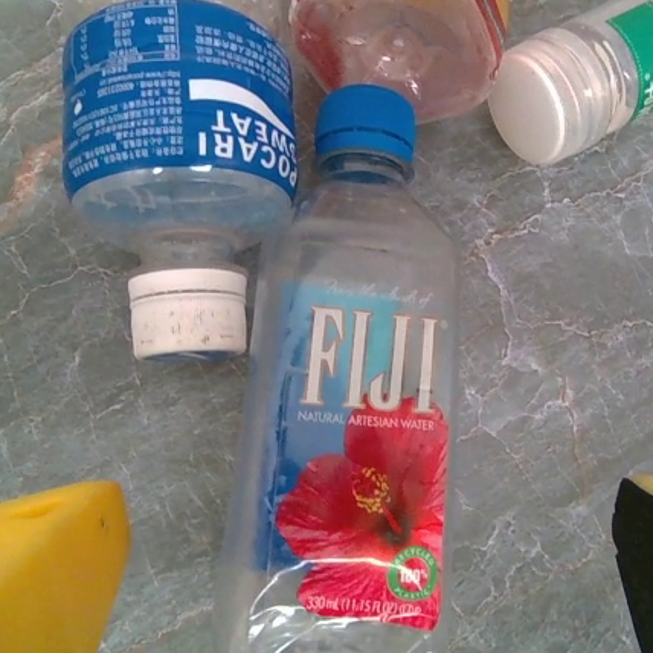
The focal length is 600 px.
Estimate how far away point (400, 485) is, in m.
0.141
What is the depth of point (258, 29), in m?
0.163
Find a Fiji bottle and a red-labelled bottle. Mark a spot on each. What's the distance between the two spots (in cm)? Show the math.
Fiji bottle: at (356, 438), depth ~ 14.3 cm
Red-labelled bottle: at (402, 5), depth ~ 16.0 cm
Gap in the image plane ~ 11.2 cm
Depth gap = 16.0 - 14.3 = 1.7 cm
Total distance = sqrt(gap in the image plane**2 + depth gap**2) = sqrt(11.2**2 + 1.7**2) = 11.3 cm
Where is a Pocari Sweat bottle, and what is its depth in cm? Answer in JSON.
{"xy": [182, 118], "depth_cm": 14.3}
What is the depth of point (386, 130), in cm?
17.4
